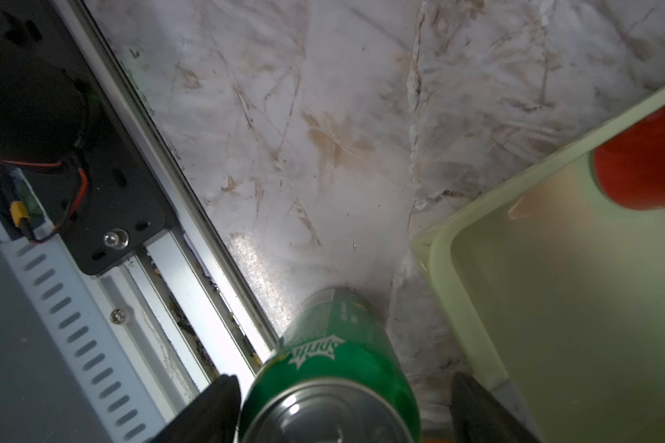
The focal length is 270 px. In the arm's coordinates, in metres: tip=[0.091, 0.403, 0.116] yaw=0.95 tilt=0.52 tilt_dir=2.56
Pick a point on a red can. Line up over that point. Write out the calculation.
Red can: pixel (637, 178)
Spot straight below the gripper: (347, 387)
Gap right in the image ≈ 0.177 m
Gap up in the image ≈ 0.089 m
Image right, in the arm's axes = (cos(yaw), sin(yaw)) = (cos(0.95), sin(0.95)) = (0.582, 0.813)
Image up, in the arm's axes = (-sin(yaw), cos(yaw)) = (-0.813, 0.582)
Move = gap right × image right + gap up × image up = 0.177 × (0.582, 0.813) + 0.089 × (-0.813, 0.582) = (0.031, 0.196) m
New position = tip + move = (0.091, 0.403) + (0.031, 0.196) = (0.122, 0.599) m
Distance to move = √(0.031² + 0.196²) = 0.198 m
Lined up before the move (within 0.02 m)? 0.198 ≥ 0.02, so no
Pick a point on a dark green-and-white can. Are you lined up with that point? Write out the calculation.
Dark green-and-white can: pixel (328, 415)
Spot straight below the gripper: (347, 387)
Gap right in the image ≈ -0.004 m
Gap up in the image ≈ -0.001 m
Image right, in the arm's axes = (cos(yaw), sin(yaw)) = (cos(0.95), sin(0.95)) = (0.582, 0.813)
Image up, in the arm's axes = (-sin(yaw), cos(yaw)) = (-0.813, 0.582)
Move = gap right × image right + gap up × image up = -0.004 × (0.582, 0.813) + (-0.001) × (-0.813, 0.582) = (-0.002, -0.004) m
New position = tip + move = (0.091, 0.403) + (-0.002, -0.004) = (0.089, 0.399) m
Distance to move = √((-0.002)² + (-0.004)²) = 0.004 m
Lined up (within 0.02 m)? 0.004 < 0.02, so yes
